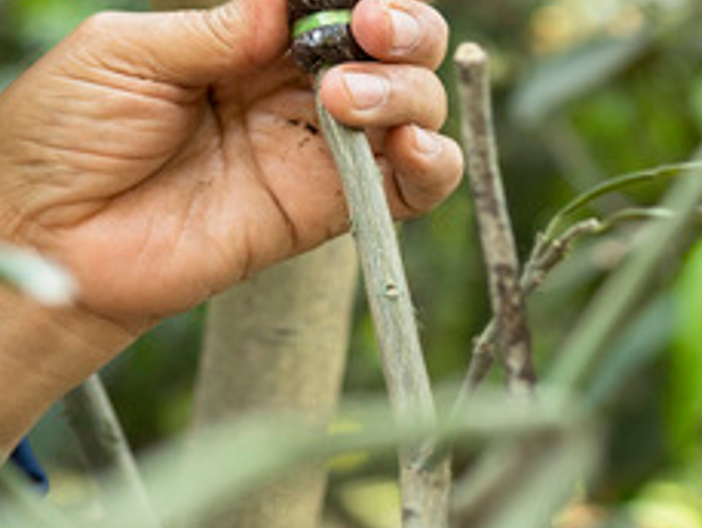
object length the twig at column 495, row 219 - 3.5 inches.
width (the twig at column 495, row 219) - 0.3 inches.
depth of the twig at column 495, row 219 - 21.3 inches.
